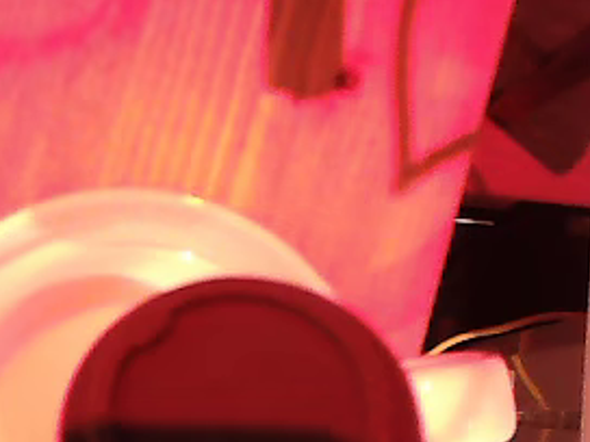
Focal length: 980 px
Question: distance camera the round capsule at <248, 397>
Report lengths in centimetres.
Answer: 8.5 cm

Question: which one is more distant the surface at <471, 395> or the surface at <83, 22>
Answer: the surface at <83, 22>

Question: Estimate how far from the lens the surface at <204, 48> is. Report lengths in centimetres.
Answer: 24.3 cm

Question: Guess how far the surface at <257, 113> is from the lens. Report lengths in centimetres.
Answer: 24.2 cm

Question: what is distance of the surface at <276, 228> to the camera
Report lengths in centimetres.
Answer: 23.9 cm

